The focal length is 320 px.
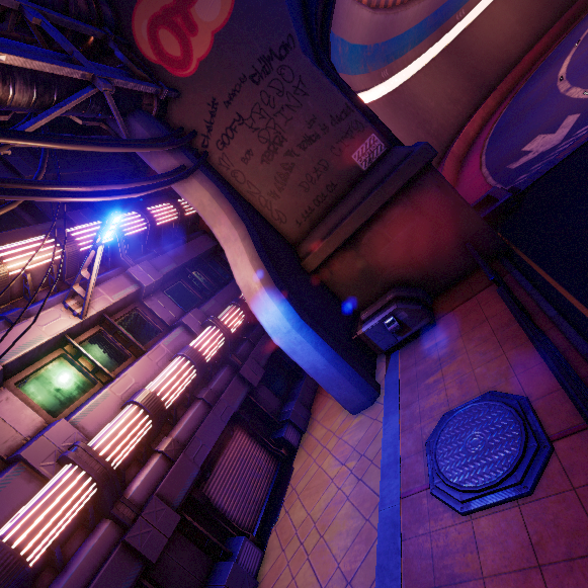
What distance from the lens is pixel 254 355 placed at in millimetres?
11590

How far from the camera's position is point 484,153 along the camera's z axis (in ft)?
70.2

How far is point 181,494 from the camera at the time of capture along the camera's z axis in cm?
734

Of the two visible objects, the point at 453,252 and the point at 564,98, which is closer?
the point at 453,252

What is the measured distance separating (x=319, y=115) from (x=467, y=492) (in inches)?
392

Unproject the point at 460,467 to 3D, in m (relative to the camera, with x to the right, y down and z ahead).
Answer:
(2.71, 2.80, 5.26)

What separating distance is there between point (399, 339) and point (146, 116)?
10.3 metres

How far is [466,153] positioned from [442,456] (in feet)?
87.2

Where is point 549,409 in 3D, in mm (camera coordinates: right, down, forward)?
(3905, 1760, 4940)

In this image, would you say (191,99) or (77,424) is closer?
(77,424)

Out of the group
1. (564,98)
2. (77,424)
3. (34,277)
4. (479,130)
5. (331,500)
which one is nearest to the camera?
(77,424)

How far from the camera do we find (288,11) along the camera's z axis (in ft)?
29.4

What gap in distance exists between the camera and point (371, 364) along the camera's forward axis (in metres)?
10.2

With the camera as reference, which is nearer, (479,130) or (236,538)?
(236,538)

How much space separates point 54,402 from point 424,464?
8000 millimetres

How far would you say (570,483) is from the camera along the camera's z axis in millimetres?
4042

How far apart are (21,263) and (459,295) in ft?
37.7

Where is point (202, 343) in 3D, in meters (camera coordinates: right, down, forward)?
(-2.69, 1.46, 9.65)

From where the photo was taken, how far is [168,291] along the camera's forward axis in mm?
11726

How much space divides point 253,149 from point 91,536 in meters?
10.8

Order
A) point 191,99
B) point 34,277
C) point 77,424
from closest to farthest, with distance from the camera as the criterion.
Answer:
point 77,424, point 34,277, point 191,99

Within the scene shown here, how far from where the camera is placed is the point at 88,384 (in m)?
8.13

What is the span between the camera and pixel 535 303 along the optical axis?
6.86 meters
